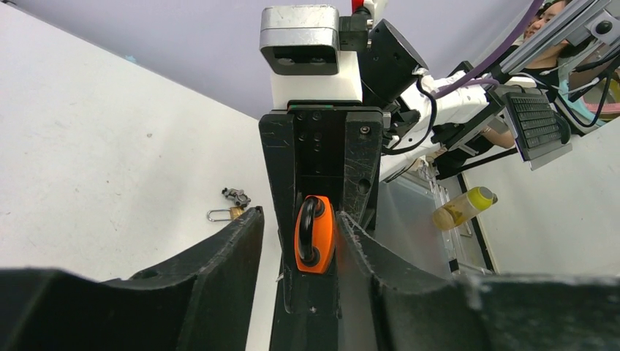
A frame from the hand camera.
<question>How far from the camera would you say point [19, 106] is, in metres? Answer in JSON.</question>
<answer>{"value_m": 0.535}</answer>
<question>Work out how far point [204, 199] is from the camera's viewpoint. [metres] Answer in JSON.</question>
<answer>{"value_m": 0.617}</answer>
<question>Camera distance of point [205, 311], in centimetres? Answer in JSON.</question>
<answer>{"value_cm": 6.9}</answer>
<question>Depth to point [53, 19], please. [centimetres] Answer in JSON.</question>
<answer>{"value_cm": 68.5}</answer>
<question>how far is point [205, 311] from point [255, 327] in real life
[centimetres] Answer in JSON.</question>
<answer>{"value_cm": 51.8}</answer>
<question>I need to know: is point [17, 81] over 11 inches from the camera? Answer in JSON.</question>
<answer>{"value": true}</answer>
